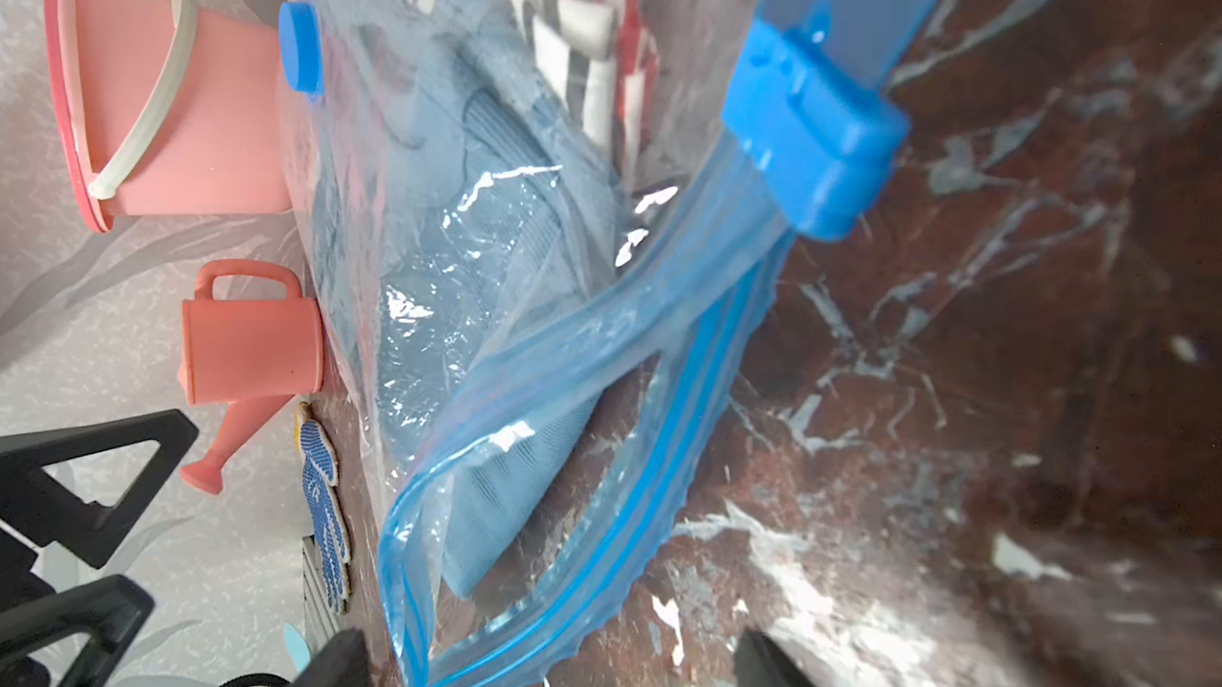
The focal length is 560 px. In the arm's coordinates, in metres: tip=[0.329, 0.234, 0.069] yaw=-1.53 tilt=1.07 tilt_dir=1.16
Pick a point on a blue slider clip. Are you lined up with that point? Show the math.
Blue slider clip: pixel (819, 132)
Going straight down, the gripper lands at: (776, 568)
Gap right in the image ≈ 0.039 m
Gap up in the image ≈ 0.074 m
Image right, in the arm's axes = (cos(yaw), sin(yaw)) = (cos(-1.53), sin(-1.53)) = (0.041, -0.999)
Image up, in the arm's axes = (-sin(yaw), cos(yaw)) = (0.999, 0.041)
Move = gap right × image right + gap up × image up = 0.039 × (0.041, -0.999) + 0.074 × (0.999, 0.041) = (0.076, -0.036) m
Target = tip + move = (0.329, 0.234) + (0.076, -0.036) = (0.405, 0.198) m
Distance to move = √(0.076² + (-0.036)²) = 0.084 m
Lined up (within 0.02 m)? 0.084 ≥ 0.02, so no
